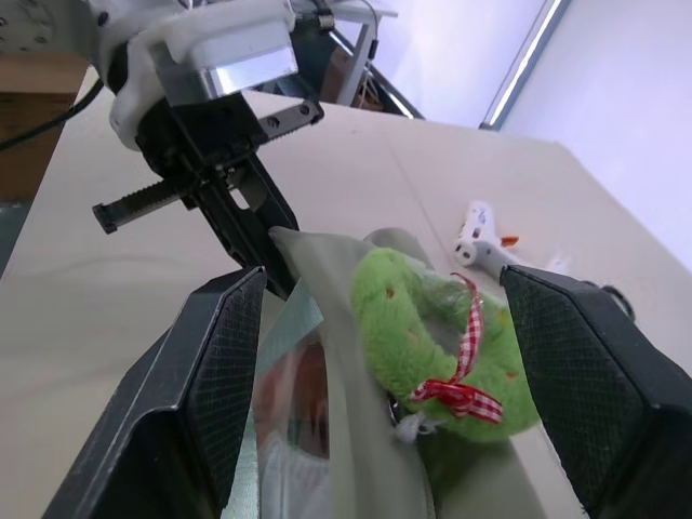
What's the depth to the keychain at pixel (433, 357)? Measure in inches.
Around 5.3 inches.
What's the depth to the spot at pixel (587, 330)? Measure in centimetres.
Close to 6.9 centimetres.
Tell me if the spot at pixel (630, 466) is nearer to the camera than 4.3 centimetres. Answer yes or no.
no
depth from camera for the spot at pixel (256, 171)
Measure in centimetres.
It's 19.7 centimetres away.
